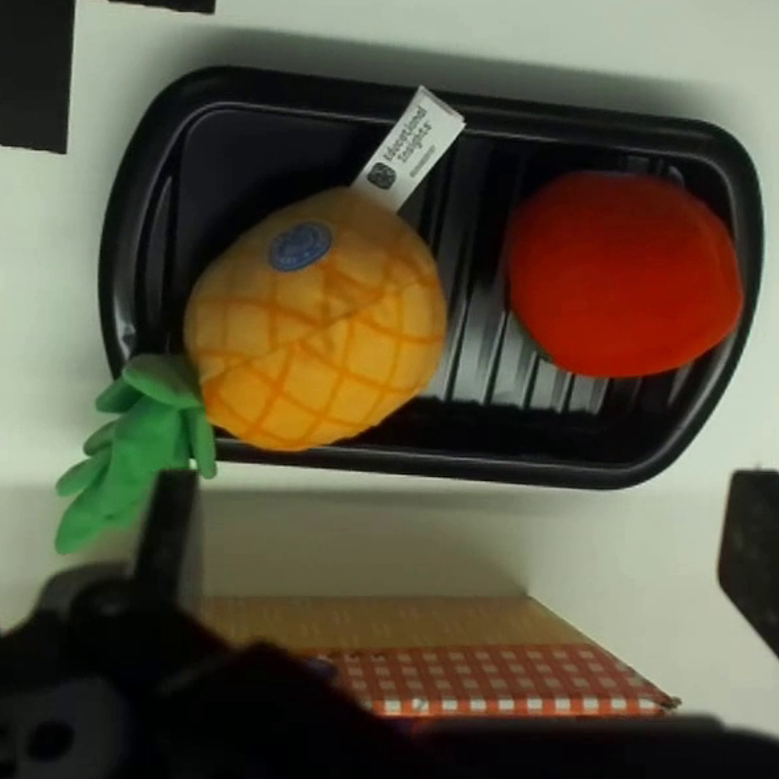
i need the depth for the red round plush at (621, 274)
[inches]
13.1 in
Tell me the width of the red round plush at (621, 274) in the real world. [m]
0.079 m
